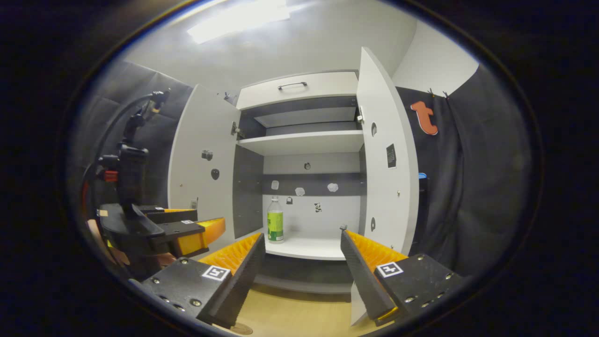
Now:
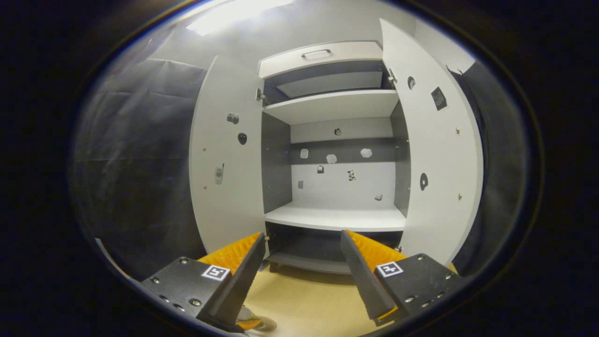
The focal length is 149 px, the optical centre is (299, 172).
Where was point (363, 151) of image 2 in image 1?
[330, 186]
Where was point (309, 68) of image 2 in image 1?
[284, 103]
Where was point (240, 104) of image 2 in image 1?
[215, 138]
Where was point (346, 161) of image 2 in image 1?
[313, 194]
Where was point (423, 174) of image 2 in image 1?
[373, 218]
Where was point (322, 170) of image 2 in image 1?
[290, 201]
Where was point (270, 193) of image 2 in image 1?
[241, 220]
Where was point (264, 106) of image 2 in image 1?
[238, 139]
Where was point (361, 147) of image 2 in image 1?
[329, 182]
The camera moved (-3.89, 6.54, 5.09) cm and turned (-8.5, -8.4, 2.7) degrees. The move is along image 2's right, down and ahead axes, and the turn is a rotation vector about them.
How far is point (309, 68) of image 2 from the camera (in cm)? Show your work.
Same point in image 1: (284, 103)
Lens distortion: too large to triangulate
Estimated depth ≈ 45.4 cm
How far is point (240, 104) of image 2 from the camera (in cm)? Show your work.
Same point in image 1: (215, 138)
Lens distortion: too large to triangulate
Estimated depth ≈ 39.9 cm
